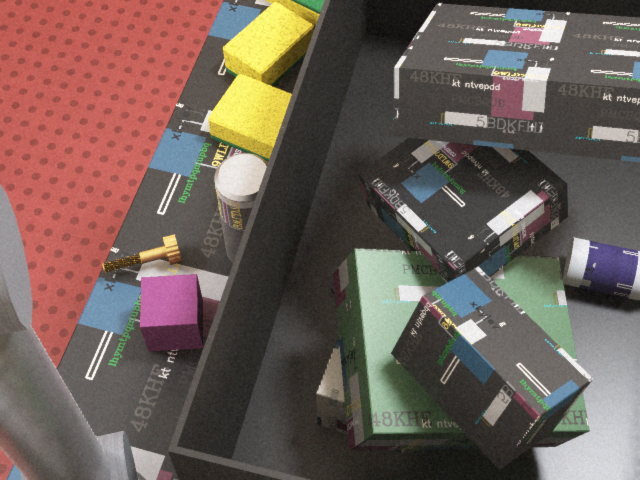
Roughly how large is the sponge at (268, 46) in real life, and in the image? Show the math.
True size ≈ 9.3 cm
Endpoints: (241, 73), (301, 17)
Apparent size = √((301 - 241)² + (73 - 17)²) = 82 px
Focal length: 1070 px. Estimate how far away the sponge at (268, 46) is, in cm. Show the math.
Depth = focal length · true size / apparent size = 1070 · 9.3 / 82 = 121.4 cm
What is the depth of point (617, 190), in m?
1.110
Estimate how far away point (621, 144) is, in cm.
82.0
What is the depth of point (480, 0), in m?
1.134
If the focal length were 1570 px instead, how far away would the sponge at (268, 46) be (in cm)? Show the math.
Depth = focal length · true size / apparent size = 1570 · 9.3 / 82 = 178.1 cm
